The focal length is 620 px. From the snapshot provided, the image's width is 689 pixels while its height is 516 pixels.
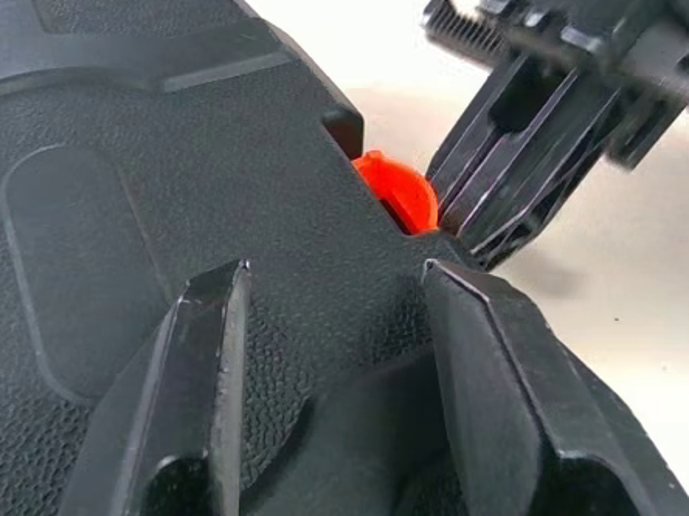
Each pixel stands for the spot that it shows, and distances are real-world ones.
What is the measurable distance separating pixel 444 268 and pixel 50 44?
0.350 ft

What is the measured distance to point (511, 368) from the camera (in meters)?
0.072

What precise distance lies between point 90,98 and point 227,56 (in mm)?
36

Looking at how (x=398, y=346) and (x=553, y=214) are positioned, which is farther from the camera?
(x=553, y=214)

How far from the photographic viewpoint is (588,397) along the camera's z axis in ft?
0.228

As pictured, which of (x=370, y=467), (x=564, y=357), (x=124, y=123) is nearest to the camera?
(x=564, y=357)

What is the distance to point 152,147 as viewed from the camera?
0.125 metres

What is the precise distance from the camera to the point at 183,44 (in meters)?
0.150

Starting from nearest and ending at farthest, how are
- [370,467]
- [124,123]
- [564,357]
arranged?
[564,357] < [370,467] < [124,123]

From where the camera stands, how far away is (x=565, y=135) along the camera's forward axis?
5.84 inches

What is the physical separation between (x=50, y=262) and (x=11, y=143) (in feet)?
0.110

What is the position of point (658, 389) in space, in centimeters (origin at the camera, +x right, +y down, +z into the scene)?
(7.9, 3.3, 16.1)

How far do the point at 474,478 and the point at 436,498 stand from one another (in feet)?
0.042

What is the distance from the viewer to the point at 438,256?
12.2cm

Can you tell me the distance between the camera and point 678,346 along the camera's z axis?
6.67 inches

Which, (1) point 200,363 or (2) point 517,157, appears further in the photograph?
(2) point 517,157

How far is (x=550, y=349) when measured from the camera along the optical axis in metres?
0.076

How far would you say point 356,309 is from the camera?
0.365 ft

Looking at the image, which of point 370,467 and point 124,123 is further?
point 124,123

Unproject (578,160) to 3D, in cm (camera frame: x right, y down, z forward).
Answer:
(5.6, -2.4, 15.1)

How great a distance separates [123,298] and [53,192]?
1.14 inches

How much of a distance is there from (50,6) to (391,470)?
14.2 cm

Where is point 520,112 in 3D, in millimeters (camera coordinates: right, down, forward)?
(45, -37, 160)
